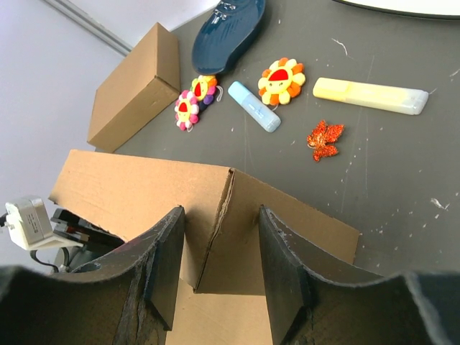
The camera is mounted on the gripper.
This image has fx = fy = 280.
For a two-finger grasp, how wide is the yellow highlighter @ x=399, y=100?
2.3 centimeters.
